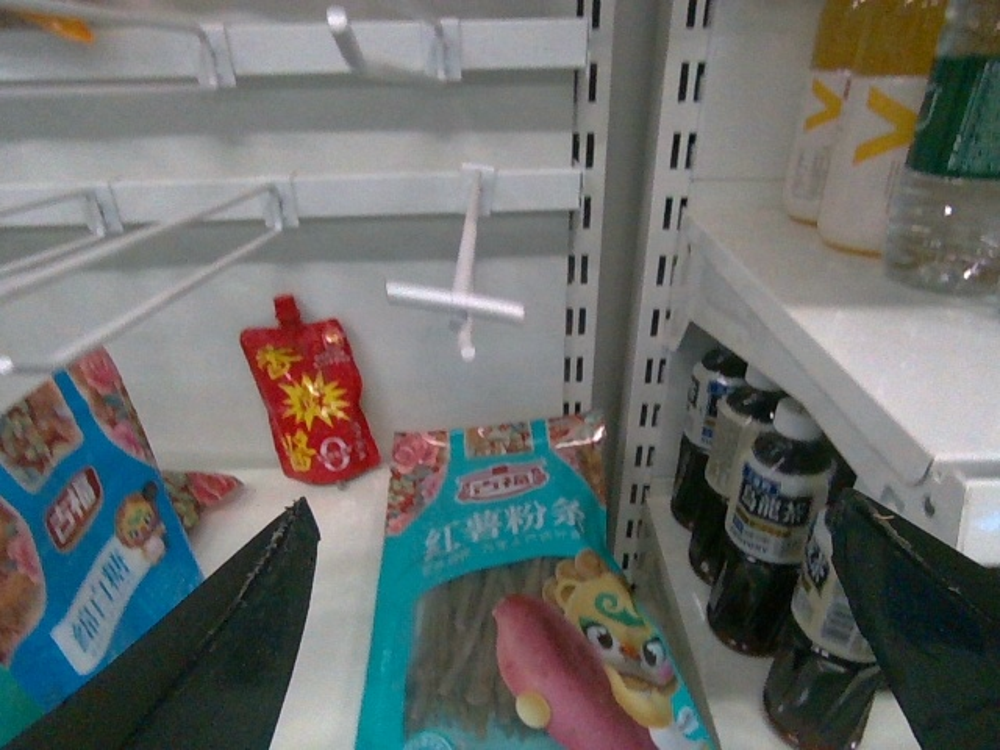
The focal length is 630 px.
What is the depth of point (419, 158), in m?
0.473
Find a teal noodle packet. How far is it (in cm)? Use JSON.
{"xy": [516, 627], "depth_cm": 38.5}
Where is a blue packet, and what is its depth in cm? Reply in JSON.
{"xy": [71, 533], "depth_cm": 30.2}
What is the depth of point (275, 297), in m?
0.515
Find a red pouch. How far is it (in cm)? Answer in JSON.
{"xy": [308, 400], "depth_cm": 55.5}
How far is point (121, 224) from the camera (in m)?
0.460
